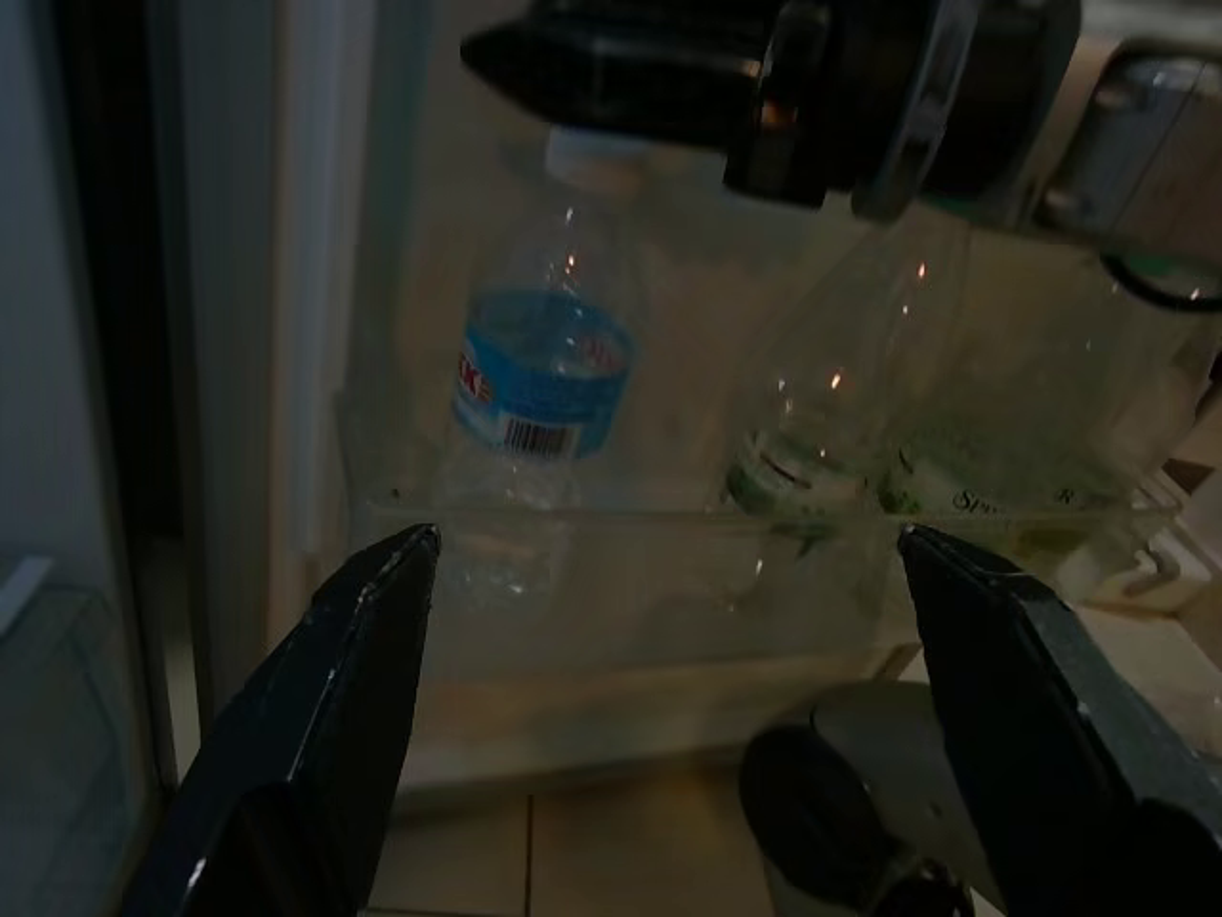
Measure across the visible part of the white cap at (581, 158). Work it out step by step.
True size ~ 2.8 cm
Edges: (547, 152), (641, 170)
Size in the image = sqrt((641 - 547)**2 + (170 - 152)**2) = 96 px
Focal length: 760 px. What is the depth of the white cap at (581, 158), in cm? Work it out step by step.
Depth = focal length * true size / size in the image = 760 * 2.8 / 96 = 22.2 cm
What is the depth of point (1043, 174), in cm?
16.7
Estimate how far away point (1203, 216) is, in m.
0.168
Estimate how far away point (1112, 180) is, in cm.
16.6
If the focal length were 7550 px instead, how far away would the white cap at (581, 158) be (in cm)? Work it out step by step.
Depth = focal length * true size / size in the image = 7550 * 2.8 / 96 = 220.2 cm
